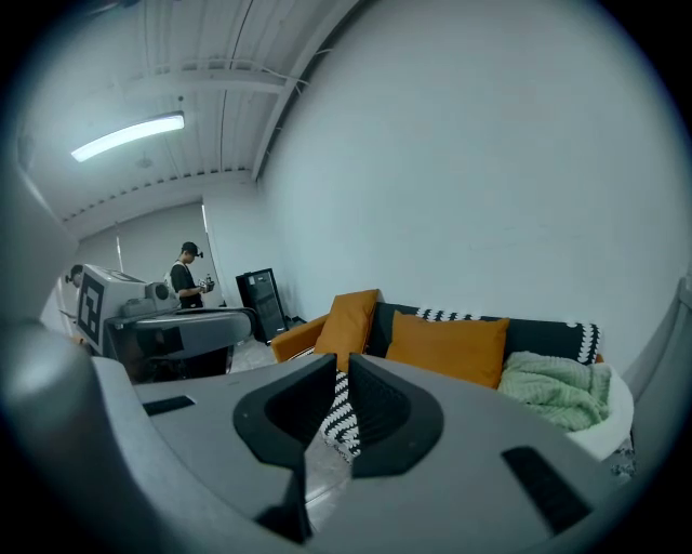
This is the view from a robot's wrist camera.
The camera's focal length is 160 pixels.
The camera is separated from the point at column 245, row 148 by one hundred seventy-eight centimetres.
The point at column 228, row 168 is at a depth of two hundred seven centimetres.
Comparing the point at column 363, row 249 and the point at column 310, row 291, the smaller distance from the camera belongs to the point at column 363, row 249.
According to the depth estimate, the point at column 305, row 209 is one hundred fifty-one centimetres from the camera.
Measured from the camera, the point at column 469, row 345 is forty-six centimetres away.
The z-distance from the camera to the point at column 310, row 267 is one hundred seventy-six centimetres.
